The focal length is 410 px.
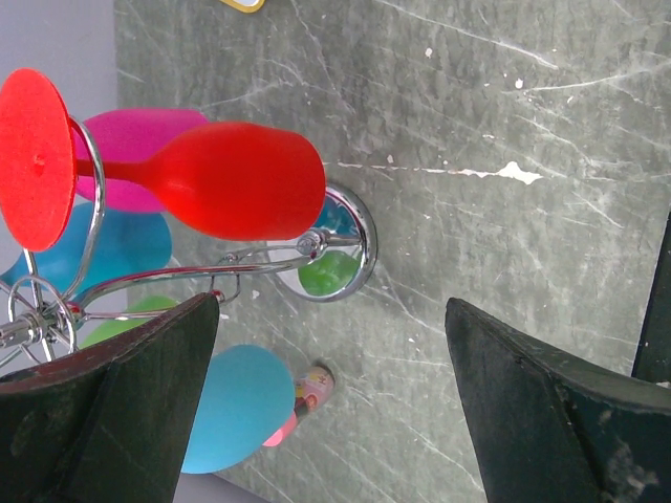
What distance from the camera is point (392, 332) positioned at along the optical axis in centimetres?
48.1

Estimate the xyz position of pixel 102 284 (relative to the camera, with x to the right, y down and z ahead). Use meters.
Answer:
(-0.163, 0.021, 0.286)

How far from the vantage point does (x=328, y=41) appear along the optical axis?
1.498ft

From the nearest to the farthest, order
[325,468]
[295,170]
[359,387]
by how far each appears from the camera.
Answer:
[295,170] < [359,387] < [325,468]

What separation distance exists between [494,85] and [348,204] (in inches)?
7.41

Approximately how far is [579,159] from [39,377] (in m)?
0.416

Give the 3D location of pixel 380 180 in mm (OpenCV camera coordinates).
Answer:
(51, -82, 457)

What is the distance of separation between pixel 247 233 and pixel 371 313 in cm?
26.5

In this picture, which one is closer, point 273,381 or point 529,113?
point 273,381

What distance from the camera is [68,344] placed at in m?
0.223

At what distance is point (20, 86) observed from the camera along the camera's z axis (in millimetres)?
166

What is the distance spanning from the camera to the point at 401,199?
1.475 feet

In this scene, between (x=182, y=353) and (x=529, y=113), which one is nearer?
(x=182, y=353)

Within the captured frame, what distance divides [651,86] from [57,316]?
0.464 metres

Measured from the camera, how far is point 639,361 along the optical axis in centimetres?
37.4

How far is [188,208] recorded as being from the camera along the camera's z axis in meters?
0.229

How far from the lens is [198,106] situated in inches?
21.89
